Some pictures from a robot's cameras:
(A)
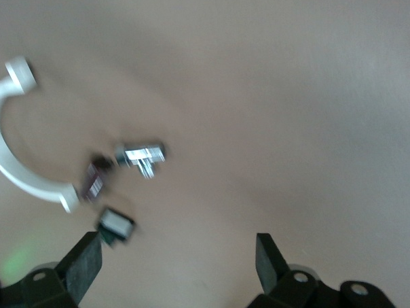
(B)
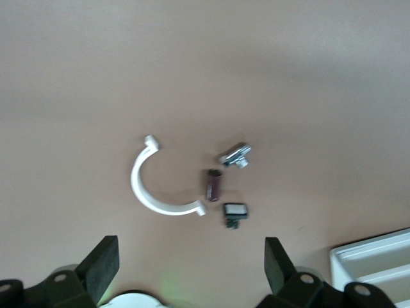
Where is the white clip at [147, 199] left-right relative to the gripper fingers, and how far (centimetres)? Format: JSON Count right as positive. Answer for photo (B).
{"right_cm": -11.3}

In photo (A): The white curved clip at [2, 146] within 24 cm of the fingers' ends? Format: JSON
{"value": false}

